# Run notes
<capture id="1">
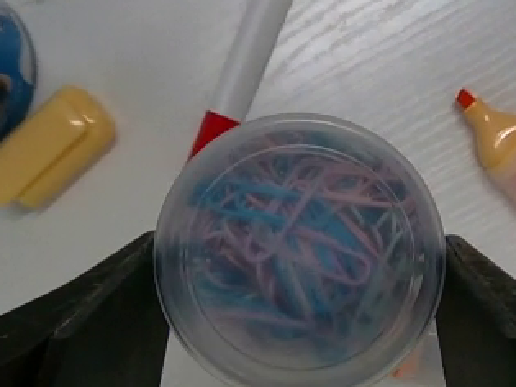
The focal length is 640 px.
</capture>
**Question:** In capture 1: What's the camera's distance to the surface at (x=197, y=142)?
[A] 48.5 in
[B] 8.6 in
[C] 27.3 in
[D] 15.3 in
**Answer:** [B] 8.6 in

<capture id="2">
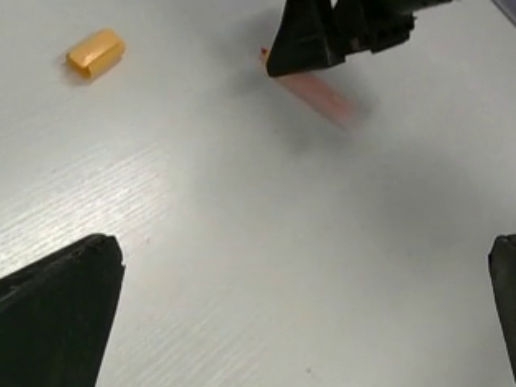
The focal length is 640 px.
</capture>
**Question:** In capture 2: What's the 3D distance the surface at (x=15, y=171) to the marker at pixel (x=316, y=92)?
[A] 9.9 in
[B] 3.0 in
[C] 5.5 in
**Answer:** [A] 9.9 in

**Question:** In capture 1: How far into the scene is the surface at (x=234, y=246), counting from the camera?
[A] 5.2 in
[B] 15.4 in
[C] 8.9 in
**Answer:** [A] 5.2 in

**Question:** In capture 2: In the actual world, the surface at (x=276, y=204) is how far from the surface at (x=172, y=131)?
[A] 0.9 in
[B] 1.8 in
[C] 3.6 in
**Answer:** [C] 3.6 in

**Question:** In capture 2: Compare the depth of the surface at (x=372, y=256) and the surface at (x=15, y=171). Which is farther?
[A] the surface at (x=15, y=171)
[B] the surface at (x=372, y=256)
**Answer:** [B] the surface at (x=372, y=256)

